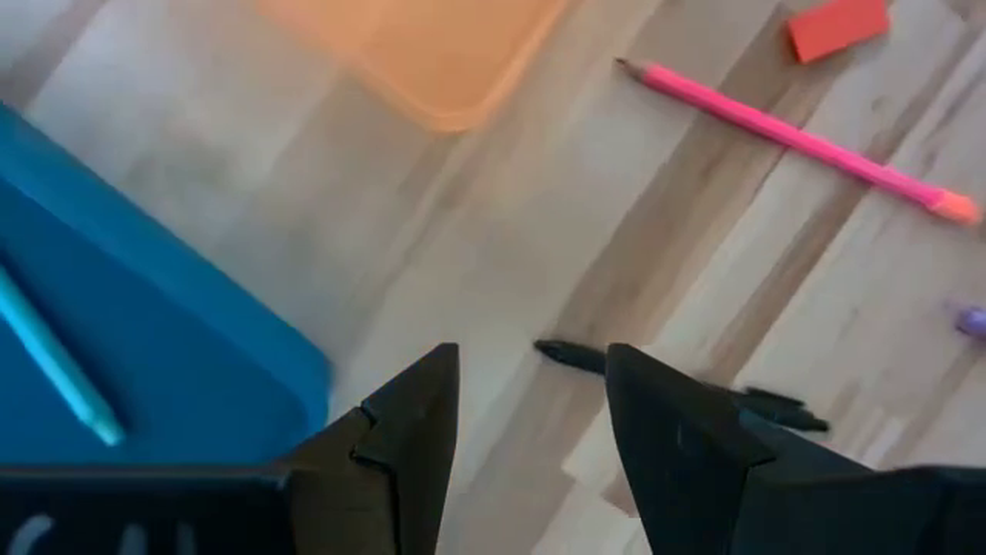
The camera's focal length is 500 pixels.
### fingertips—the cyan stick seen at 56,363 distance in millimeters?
About 204 mm straight-line.

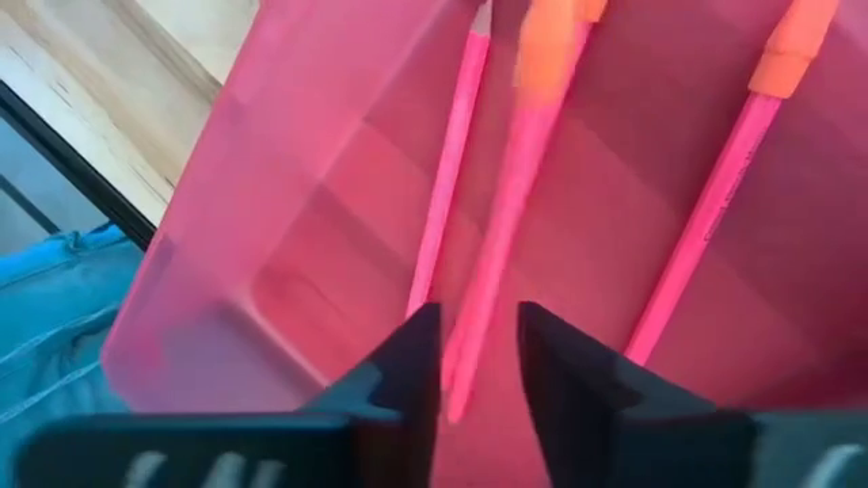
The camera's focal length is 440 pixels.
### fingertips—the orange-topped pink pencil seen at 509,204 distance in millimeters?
About 59 mm straight-line.

